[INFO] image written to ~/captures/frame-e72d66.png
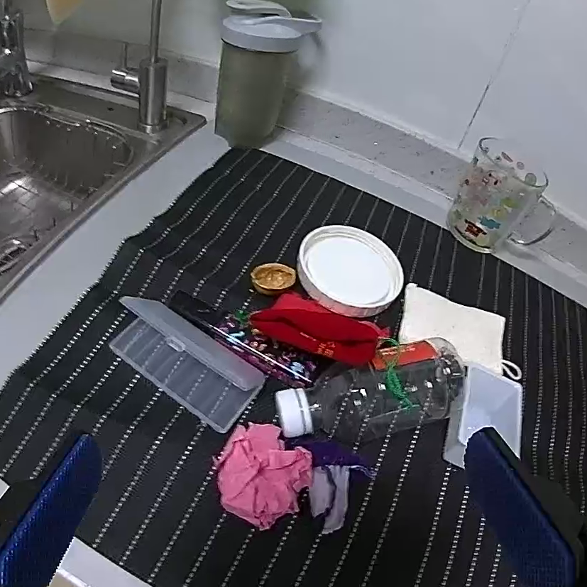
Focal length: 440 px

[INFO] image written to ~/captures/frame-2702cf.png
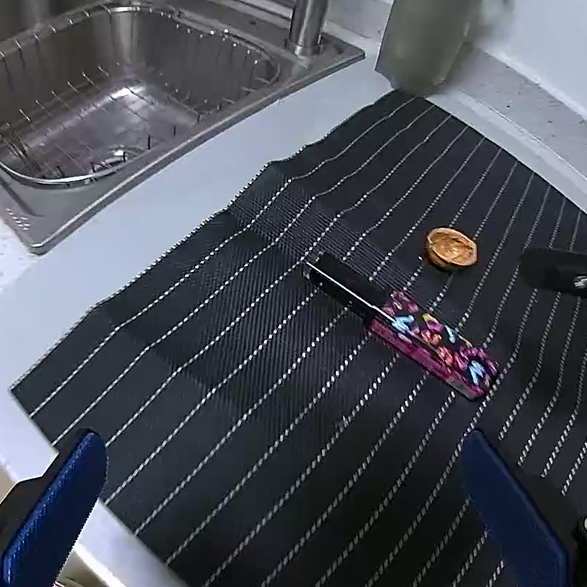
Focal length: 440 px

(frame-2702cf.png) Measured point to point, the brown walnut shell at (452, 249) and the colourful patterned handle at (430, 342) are three inches apart.
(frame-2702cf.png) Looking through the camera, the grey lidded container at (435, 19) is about thirteen inches away.
